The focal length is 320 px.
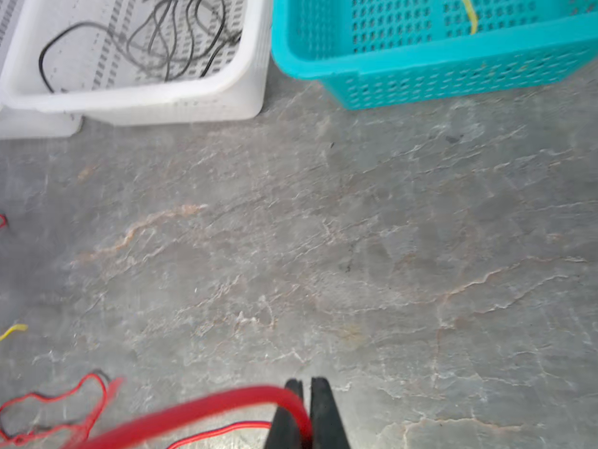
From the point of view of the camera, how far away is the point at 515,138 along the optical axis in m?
0.268

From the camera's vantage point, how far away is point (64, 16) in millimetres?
343

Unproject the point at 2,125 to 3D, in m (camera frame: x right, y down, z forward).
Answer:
(-0.338, -0.106, 0.367)

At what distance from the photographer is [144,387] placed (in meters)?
0.316

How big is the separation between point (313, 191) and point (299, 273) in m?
0.074

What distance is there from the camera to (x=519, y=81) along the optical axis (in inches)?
10.16

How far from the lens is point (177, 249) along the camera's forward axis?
0.339m

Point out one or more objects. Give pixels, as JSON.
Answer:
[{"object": "red cable", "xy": [188, 411]}]

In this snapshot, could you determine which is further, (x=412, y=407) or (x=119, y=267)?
(x=119, y=267)

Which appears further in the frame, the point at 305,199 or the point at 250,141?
the point at 250,141

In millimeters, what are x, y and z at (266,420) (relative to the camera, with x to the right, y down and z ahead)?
(-8, 43, 77)

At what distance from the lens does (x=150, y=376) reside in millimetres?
317

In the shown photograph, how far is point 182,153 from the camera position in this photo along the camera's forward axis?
14.37 inches

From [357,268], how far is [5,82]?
36.6 centimetres

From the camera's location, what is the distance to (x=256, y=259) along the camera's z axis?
1.020ft

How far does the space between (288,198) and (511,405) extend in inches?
9.19

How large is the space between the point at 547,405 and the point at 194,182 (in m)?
0.354

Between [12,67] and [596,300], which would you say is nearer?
[596,300]
